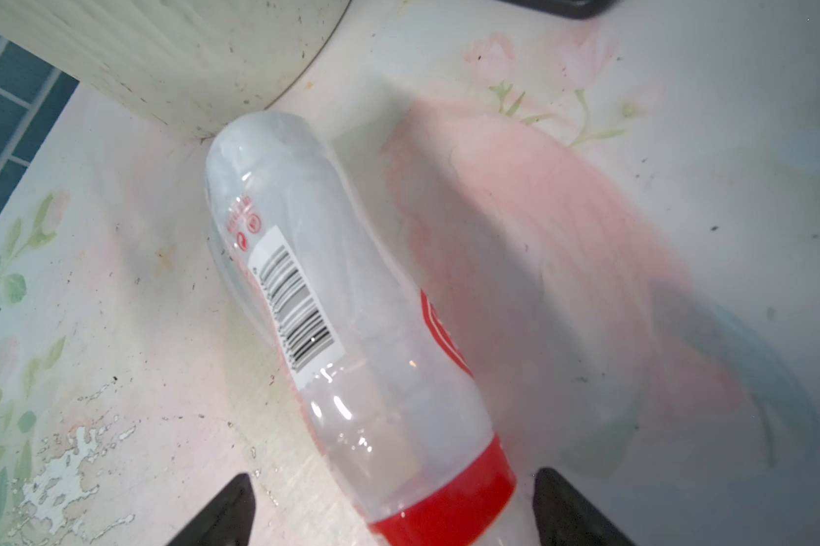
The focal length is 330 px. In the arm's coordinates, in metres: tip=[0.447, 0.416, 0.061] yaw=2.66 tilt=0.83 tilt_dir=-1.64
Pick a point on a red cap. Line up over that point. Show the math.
Red cap: at (450, 511)
Going straight down, the gripper lands at: (386, 489)
Offset right in the picture ≈ 0.019 m
Offset up in the picture ≈ -0.002 m
Picture right, in the arm's axes = (cos(yaw), sin(yaw)) = (cos(2.66), sin(2.66)) = (-0.886, 0.463)
Picture up, in the arm's axes = (-sin(yaw), cos(yaw)) = (-0.463, -0.886)
Move = offset right * picture right + offset up * picture up = 0.019 * (-0.886, 0.463) + (-0.002) * (-0.463, -0.886) = (-0.016, 0.011) m
New position = tip + move = (0.447, 0.416) + (-0.016, 0.011) = (0.431, 0.427) m
Distance to move = sqrt((-0.016)^2 + 0.011^2) = 0.019 m
Lined up already (within 0.02 m)? 0.019 < 0.02, so yes
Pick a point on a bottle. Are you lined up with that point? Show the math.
Bottle: at (343, 322)
Going straight down, the gripper lands at: (386, 489)
Offset right in the picture ≈ -0.005 m
Offset up in the picture ≈ 0.042 m
Picture right, in the arm's axes = (cos(yaw), sin(yaw)) = (cos(2.66), sin(2.66)) = (-0.886, 0.463)
Picture up, in the arm's axes = (-sin(yaw), cos(yaw)) = (-0.463, -0.886)
Move = offset right * picture right + offset up * picture up = -0.005 * (-0.886, 0.463) + 0.042 * (-0.463, -0.886) = (-0.015, -0.040) m
New position = tip + move = (0.447, 0.416) + (-0.015, -0.040) = (0.432, 0.376) m
Distance to move = sqrt((-0.015)^2 + (-0.040)^2) = 0.043 m
Lined up (within 0.02 m)? 0.043 >= 0.02, so no
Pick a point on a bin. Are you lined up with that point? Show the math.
Bin: at (190, 53)
Going straight down, the gripper lands at: (386, 489)
Offset right in the picture ≈ -0.104 m
Offset up in the picture ≈ 0.185 m
Picture right, in the arm's axes = (cos(yaw), sin(yaw)) = (cos(2.66), sin(2.66)) = (-0.886, 0.463)
Picture up, in the arm's axes = (-sin(yaw), cos(yaw)) = (-0.463, -0.886)
Move = offset right * picture right + offset up * picture up = -0.104 * (-0.886, 0.463) + 0.185 * (-0.463, -0.886) = (0.006, -0.212) m
New position = tip + move = (0.447, 0.416) + (0.006, -0.212) = (0.453, 0.204) m
Distance to move = sqrt(0.006^2 + (-0.212)^2) = 0.212 m
Lined up (within 0.02 m)? 0.212 >= 0.02, so no
